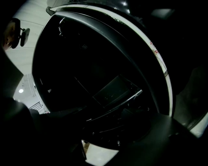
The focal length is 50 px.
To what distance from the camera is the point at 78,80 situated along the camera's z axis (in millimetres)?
395

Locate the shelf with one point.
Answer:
(113, 107)
